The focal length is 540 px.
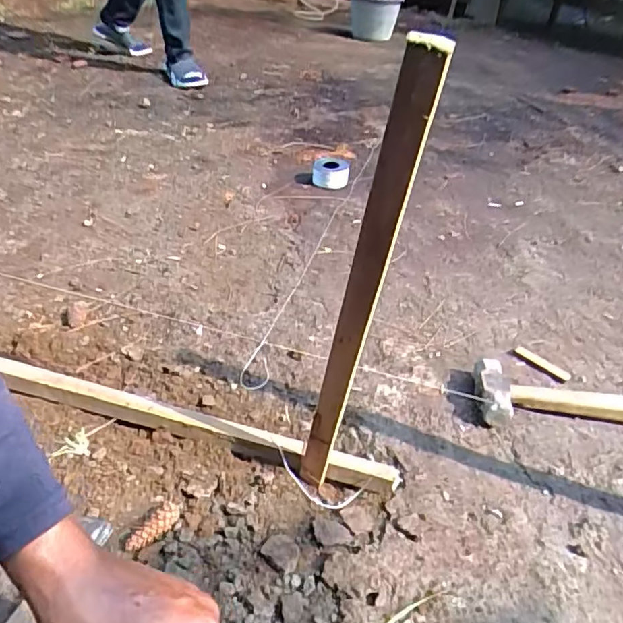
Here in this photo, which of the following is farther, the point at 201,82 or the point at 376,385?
the point at 201,82

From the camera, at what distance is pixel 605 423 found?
0.754 meters

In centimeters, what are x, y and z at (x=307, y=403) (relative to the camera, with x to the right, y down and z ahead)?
(-0.6, 12.8, 74.4)

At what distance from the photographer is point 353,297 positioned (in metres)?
0.478

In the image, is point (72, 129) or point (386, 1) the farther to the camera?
point (386, 1)

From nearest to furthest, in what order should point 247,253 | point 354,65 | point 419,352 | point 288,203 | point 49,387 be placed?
point 49,387 < point 419,352 < point 247,253 < point 288,203 < point 354,65

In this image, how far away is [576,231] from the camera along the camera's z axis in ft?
3.824

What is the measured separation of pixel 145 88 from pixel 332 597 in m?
1.487

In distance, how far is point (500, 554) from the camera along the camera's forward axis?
59.3 cm

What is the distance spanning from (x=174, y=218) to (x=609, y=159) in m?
1.174

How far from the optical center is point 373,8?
7.922 ft

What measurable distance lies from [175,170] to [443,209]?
2.020ft

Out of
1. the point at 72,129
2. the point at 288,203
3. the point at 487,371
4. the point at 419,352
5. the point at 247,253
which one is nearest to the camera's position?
the point at 487,371

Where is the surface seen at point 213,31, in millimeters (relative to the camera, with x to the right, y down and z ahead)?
(-370, -1052, 2054)

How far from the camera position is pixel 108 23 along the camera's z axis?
1.735 meters

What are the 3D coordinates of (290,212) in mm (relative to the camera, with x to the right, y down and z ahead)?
(-45, -208, 1138)

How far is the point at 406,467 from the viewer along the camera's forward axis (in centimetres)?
68.7

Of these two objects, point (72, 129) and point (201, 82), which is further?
point (201, 82)

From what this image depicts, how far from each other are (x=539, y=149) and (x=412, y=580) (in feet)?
4.400

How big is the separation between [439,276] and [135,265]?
0.551m

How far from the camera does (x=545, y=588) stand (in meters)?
0.563

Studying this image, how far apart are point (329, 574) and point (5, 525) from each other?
1.227 feet

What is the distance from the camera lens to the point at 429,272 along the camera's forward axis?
1.014 meters
